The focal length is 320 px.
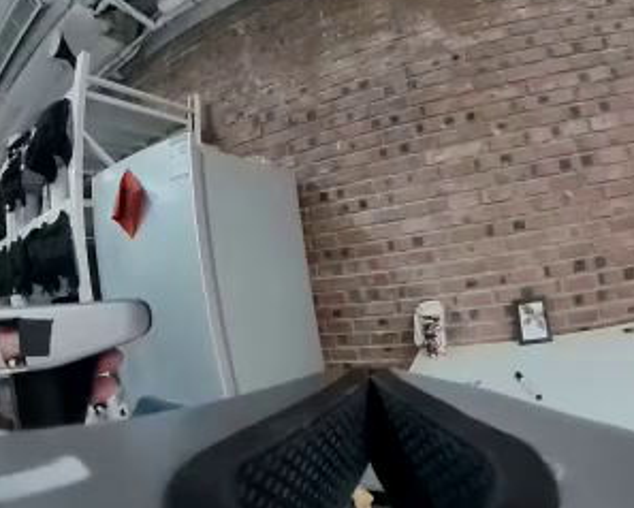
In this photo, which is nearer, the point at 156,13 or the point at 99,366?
the point at 99,366

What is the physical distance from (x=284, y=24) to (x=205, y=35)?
1.723ft

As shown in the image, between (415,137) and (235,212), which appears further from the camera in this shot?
(415,137)

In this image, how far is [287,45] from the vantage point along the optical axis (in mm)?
1257

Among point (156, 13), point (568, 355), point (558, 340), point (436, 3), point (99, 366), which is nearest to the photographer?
point (99, 366)

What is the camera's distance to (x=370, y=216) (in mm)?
1164

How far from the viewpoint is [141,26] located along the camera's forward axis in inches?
59.34

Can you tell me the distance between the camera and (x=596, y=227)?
2.628 ft

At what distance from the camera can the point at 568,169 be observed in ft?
2.699

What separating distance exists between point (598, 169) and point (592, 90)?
0.276 meters

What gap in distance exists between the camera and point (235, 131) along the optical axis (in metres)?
1.421

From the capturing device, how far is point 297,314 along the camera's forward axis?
3.718 feet

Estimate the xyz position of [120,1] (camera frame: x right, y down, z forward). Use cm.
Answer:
(-105.3, -122.7, 124.7)

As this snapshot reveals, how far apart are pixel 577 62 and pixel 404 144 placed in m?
0.688

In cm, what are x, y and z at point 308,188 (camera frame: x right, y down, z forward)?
(-3.7, -25.9, 127.3)

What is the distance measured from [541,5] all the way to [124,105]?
1.662m

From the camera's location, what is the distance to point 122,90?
1.154 metres

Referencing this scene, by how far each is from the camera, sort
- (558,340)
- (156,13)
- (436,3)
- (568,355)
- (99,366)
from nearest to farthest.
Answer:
(99,366)
(568,355)
(558,340)
(436,3)
(156,13)

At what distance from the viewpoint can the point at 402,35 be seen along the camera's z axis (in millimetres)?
1021

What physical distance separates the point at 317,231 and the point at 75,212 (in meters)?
0.856

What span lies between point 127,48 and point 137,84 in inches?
9.76

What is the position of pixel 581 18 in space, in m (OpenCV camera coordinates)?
(0.903, -0.816, 0.706)

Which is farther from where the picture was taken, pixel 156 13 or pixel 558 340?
pixel 156 13
